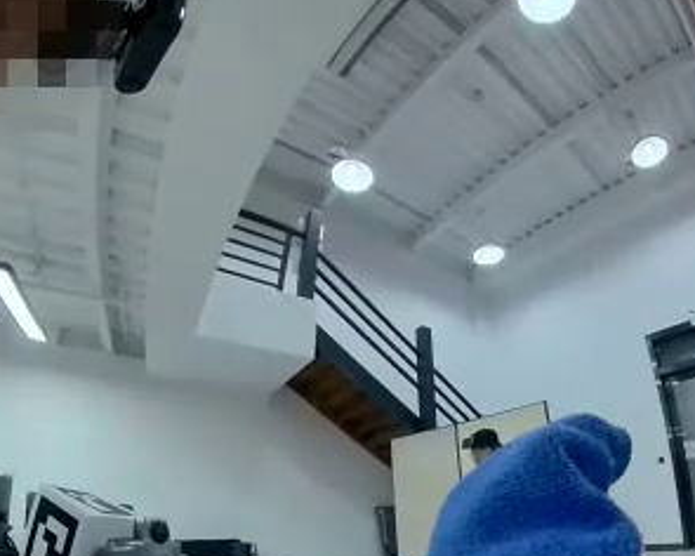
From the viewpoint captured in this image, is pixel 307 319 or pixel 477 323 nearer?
pixel 307 319

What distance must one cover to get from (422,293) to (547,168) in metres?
3.116

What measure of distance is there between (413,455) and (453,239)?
5031 mm

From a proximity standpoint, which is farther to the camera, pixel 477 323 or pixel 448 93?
pixel 477 323

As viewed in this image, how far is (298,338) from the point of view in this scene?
11.618 feet

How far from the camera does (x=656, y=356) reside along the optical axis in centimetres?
390.8

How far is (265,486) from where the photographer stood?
383.9 cm

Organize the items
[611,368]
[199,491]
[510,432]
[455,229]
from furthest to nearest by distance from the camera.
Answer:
[455,229] > [611,368] > [199,491] > [510,432]

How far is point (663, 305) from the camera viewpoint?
4.039 meters

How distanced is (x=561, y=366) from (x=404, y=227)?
157.70 inches

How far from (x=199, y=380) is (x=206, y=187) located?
2.933m

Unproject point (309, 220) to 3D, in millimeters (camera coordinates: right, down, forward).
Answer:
(-447, -679, 4493)

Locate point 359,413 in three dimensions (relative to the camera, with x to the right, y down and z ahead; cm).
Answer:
(9.2, 169.0, 435.9)

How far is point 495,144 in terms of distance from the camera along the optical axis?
17.770 feet

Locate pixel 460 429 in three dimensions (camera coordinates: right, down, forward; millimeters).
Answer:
(933, 1286, 2749)

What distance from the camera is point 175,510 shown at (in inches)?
129.33

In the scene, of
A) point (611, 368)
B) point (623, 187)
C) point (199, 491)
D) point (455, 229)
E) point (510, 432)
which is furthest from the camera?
point (455, 229)

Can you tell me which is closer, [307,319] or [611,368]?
[307,319]

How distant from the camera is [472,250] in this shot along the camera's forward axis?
24.279 feet

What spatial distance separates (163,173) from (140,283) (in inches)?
66.61

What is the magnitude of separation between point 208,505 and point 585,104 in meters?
7.122

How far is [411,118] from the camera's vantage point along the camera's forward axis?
5.303 m

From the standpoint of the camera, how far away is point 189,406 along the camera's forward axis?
399.0 centimetres
